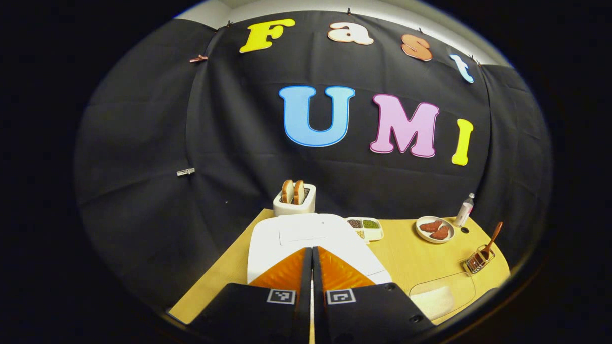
### How far does the surface at 334,140 sit from the surface at 216,185? No need to be exact.
0.64 metres.

### How far does the surface at 442,186 sit from the surface at 263,101? No need to be exact.
0.99 metres.

### How far does the surface at 222,182 sit from the surface at 400,115? No need to be exact.
0.92 metres.

### From this vantage point, how far off is the surface at 263,101? No need to be exact.
0.64 metres.

